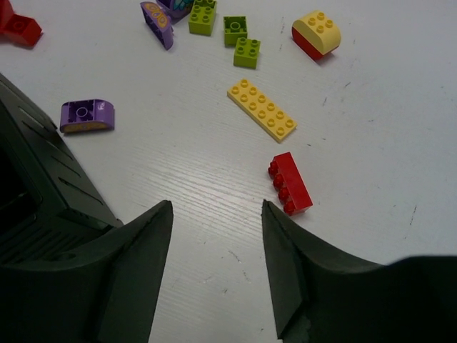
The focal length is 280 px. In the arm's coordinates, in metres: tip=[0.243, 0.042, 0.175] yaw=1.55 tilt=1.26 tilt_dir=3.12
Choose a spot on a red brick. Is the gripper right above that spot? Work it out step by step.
Red brick: pixel (290, 184)
Where the gripper would land: (220, 247)
Error right in the image ≈ 0.074 m
Error up in the image ≈ 0.062 m
Image right, in the arm's axes = (cos(yaw), sin(yaw)) = (cos(1.55), sin(1.55)) = (0.021, 1.000)
Image up, in the arm's axes = (-sin(yaw), cos(yaw)) = (-1.000, 0.021)
Move = error right × image right + error up × image up = 0.074 × (0.021, 1.000) + 0.062 × (-1.000, 0.021) = (-0.060, 0.075) m
Target = tip + move = (0.243, 0.042) + (-0.060, 0.075) = (0.183, 0.117) m
Distance to move = √((-0.060)² + 0.075²) = 0.096 m
Lined up (within 0.02 m)? 0.096 ≥ 0.02, so no
